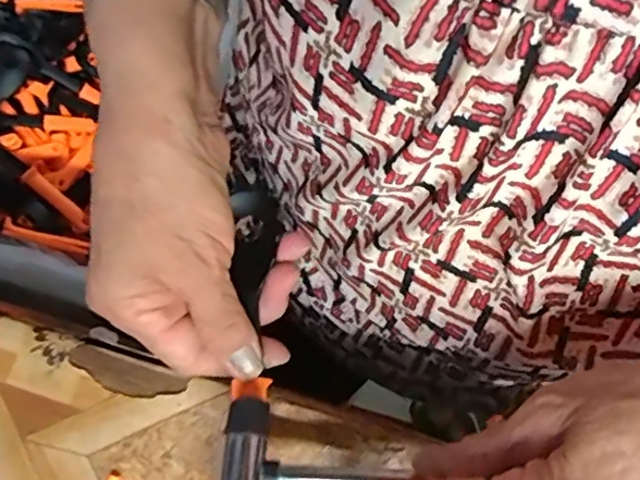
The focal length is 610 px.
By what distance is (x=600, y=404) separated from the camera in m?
0.18

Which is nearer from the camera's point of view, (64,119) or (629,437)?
(629,437)

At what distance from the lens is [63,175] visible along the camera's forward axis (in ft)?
2.04

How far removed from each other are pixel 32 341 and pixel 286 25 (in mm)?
187

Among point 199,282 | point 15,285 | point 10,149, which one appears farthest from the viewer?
point 10,149

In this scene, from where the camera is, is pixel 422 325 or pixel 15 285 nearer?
pixel 422 325

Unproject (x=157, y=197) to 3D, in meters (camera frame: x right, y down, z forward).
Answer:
(-0.062, -0.016, 0.240)

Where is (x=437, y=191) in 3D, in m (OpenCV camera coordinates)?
(0.045, -0.018, 0.232)

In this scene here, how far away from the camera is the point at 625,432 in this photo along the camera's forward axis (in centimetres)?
17.5

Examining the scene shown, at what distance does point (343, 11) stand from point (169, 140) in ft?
0.29

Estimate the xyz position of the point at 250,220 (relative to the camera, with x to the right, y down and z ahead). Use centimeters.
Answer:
(-3.2, -0.9, 29.5)

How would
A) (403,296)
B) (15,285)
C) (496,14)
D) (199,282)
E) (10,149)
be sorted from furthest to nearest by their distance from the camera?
(10,149), (15,285), (403,296), (199,282), (496,14)

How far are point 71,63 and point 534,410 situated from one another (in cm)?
63.3

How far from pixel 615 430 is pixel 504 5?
12.8 cm

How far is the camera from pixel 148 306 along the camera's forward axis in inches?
10.02

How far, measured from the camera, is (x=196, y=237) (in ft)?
0.80

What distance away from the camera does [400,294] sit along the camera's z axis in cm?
28.9

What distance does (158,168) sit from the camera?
24.1cm

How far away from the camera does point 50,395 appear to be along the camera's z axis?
283 millimetres

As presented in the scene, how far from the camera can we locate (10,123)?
639 millimetres

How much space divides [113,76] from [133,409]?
14.5 cm

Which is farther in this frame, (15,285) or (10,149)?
(10,149)

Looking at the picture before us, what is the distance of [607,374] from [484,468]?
5.5cm
